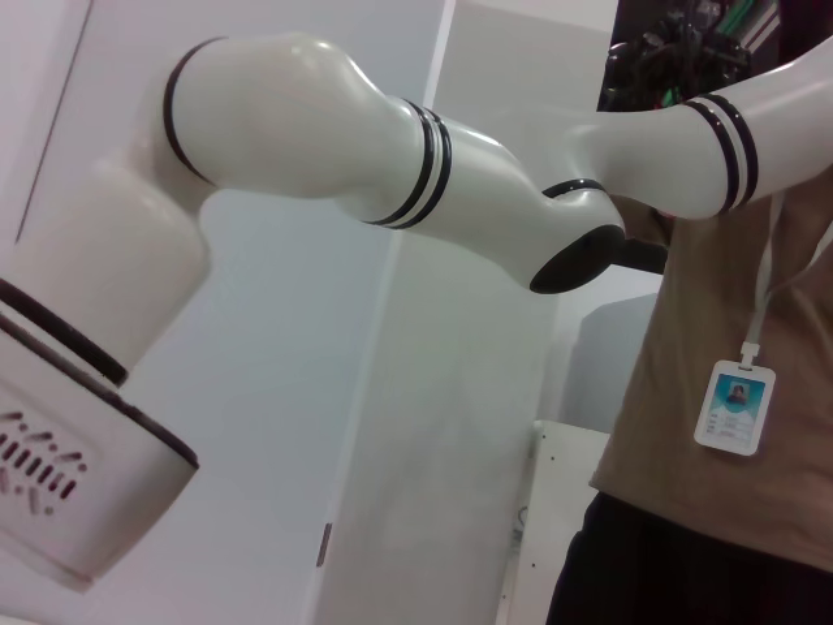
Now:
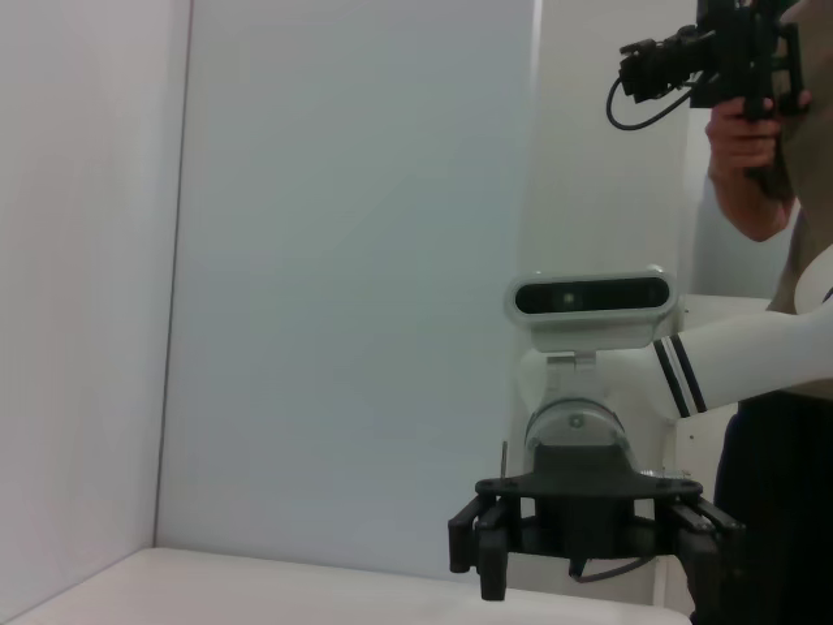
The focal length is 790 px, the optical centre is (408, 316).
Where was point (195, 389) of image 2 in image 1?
out of view
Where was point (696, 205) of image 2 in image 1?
[571, 346]
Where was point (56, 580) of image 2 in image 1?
out of view
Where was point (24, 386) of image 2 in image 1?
out of view
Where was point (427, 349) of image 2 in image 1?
[263, 410]
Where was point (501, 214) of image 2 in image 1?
[363, 284]
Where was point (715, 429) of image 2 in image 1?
[556, 559]
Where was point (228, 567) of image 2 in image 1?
out of view
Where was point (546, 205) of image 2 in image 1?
[426, 311]
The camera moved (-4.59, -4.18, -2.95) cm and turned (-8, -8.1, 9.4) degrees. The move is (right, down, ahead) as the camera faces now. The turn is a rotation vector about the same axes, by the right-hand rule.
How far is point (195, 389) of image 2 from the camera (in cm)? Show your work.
In image 1: out of view, so can't triangulate
Estimated depth ≈ 89.8 cm
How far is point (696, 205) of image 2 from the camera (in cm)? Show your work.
In image 1: (571, 346)
Lens distortion: small
With the camera's turn undone = (571, 346) rotated by (8, 8.1, -9.4) degrees = (687, 197)
Disparity in x = 687 - 696 = -9 px, too small to triangulate
Estimated depth ≈ 390.4 cm
